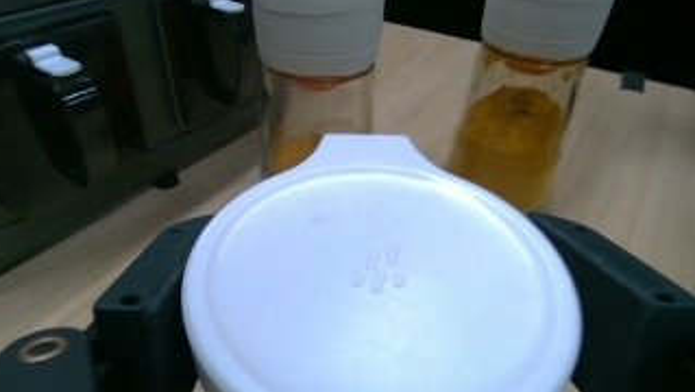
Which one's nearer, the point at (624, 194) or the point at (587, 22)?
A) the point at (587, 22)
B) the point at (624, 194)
A

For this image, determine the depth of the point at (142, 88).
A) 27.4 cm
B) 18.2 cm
A

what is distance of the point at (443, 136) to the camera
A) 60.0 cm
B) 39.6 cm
B

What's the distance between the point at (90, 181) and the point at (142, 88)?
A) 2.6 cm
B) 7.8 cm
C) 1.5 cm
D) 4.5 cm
B

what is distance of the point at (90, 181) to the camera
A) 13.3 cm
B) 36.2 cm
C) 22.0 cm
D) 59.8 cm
C

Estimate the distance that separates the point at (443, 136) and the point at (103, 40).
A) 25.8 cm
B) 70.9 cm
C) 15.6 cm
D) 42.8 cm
A

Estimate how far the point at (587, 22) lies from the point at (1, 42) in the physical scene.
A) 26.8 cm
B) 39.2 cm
A

